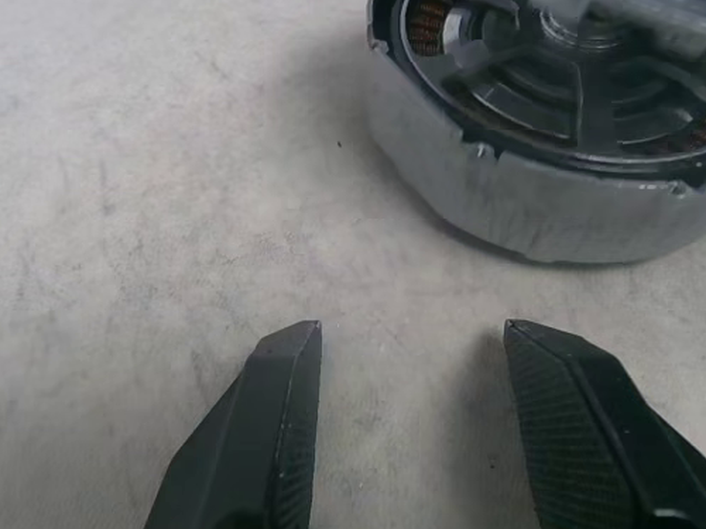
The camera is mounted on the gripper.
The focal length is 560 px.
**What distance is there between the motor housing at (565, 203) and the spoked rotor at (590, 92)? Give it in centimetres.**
roughly 2.4 centimetres

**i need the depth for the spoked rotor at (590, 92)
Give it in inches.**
roughly 3.6 inches

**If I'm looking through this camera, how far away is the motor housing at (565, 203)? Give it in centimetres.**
roughly 7.9 centimetres

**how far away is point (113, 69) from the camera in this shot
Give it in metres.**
roughly 0.129 metres

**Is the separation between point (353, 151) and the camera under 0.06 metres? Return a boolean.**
false

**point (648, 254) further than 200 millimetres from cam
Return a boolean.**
false

